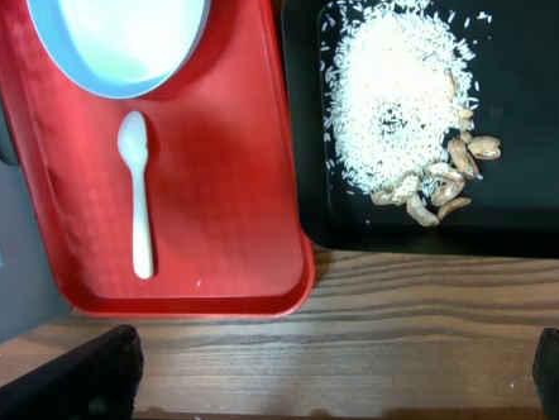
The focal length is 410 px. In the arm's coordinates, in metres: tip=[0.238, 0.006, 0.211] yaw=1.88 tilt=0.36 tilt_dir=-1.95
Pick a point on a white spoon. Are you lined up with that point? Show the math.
White spoon: at (132, 139)
Where the gripper would land: (422, 188)
Error right in the picture ≈ -0.257 m
Error up in the picture ≈ 0.029 m
Picture right, in the arm's axes = (cos(yaw), sin(yaw)) = (cos(1.88), sin(1.88)) = (-0.304, 0.953)
Picture up, in the arm's axes = (-sin(yaw), cos(yaw)) = (-0.953, -0.304)
Move = error right * picture right + error up * picture up = -0.257 * (-0.304, 0.953) + 0.029 * (-0.953, -0.304) = (0.050, -0.254) m
Goal = tip + move = (0.238, 0.006) + (0.050, -0.254) = (0.288, -0.248) m
Distance to move = sqrt(0.050^2 + (-0.254)^2) = 0.259 m
Lined up (within 0.02 m)? 0.259 >= 0.02, so no
